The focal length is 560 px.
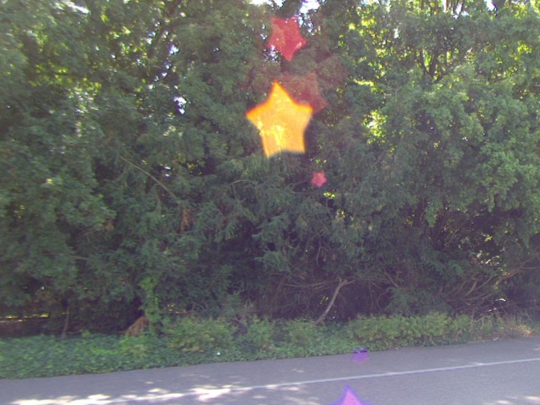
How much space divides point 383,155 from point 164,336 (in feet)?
17.1

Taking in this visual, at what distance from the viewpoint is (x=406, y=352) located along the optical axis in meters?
9.92

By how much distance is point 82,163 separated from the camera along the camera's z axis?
937 centimetres

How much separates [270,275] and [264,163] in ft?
10.0

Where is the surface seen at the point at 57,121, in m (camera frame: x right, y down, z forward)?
(-3.34, -1.21, 9.60)

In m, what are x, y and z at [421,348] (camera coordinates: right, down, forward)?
(2.94, 2.71, 10.41)

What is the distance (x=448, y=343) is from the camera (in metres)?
11.1

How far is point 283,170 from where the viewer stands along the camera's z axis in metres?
11.8

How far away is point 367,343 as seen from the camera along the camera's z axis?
10282mm

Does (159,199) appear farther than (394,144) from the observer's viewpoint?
Yes

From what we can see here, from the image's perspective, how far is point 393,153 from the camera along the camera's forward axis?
10.3 meters

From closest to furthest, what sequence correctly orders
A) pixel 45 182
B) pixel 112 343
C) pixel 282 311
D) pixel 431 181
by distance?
pixel 45 182 < pixel 112 343 < pixel 431 181 < pixel 282 311

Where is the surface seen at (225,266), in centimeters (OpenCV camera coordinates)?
(-86, 125, 1130)

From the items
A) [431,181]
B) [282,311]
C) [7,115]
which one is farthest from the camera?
[282,311]

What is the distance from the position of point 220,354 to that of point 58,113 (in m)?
4.62

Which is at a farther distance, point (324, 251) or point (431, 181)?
point (431, 181)

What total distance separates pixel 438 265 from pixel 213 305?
17.7 ft

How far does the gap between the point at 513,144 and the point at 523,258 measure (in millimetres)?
4386

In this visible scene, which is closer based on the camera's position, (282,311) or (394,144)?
(394,144)

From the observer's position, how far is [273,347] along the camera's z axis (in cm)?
959

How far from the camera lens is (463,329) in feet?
38.6

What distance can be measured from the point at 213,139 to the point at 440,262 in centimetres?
589

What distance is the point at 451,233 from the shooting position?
53.7 ft
